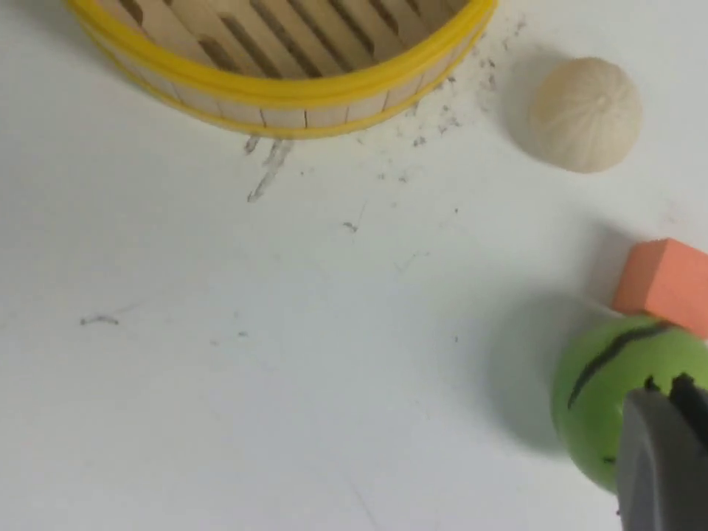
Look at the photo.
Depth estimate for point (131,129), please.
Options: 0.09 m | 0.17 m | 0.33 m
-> 0.33 m
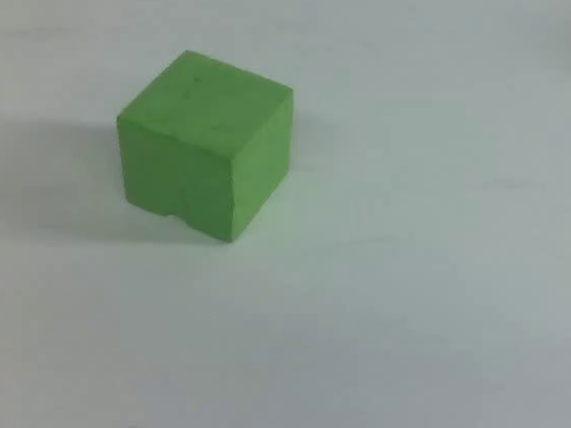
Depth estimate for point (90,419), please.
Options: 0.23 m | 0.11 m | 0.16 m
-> 0.23 m
